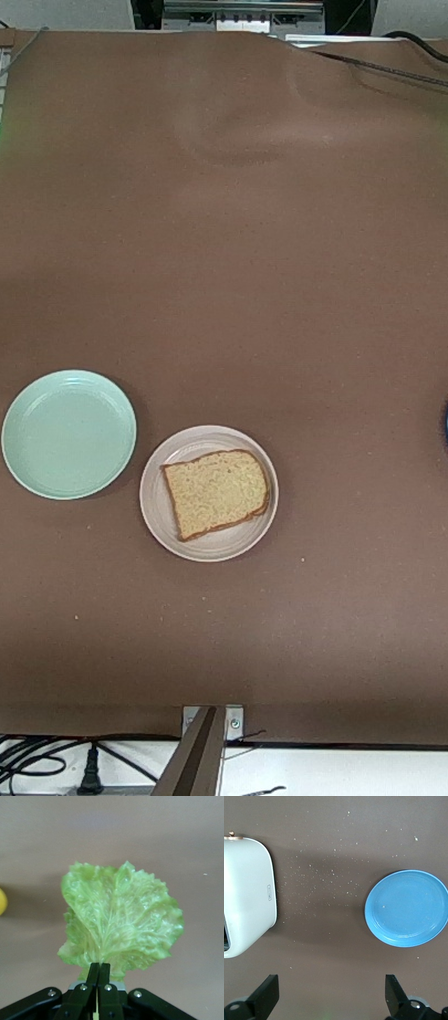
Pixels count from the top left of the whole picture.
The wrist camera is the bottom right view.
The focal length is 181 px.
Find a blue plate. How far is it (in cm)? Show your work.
Pixel: (408, 908)
Opposite edges: (369, 928), (447, 888)
Size in the image = sqrt((447 - 369)^2 + (928 - 888)^2) = 88 px
Physical size: about 19.8 cm
Depth = focal length * physical size / size in the image = 181 * 19.8 / 88 = 40.7 cm
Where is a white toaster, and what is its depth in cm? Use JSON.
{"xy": [239, 884], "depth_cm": 31.6}
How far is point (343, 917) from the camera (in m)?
0.477
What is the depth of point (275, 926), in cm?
50.8
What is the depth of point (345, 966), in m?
0.540
